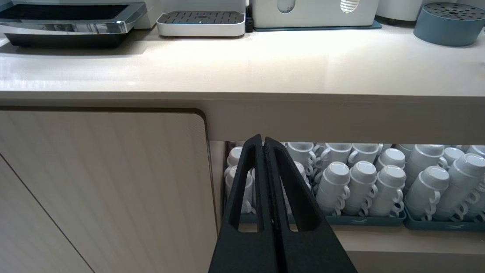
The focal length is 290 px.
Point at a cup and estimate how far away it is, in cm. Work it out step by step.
Pixel: (365, 150)
Endpoints: (349, 155), (376, 155)
Size in the image = 376 - 349 = 27 px
Actual size ≈ 7.8 cm
Depth = focal length · actual size / size in the image = 290 · 7.8 / 27 = 83.8 cm
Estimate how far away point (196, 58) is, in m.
0.546
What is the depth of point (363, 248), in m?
0.810
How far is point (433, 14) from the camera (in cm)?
58.2
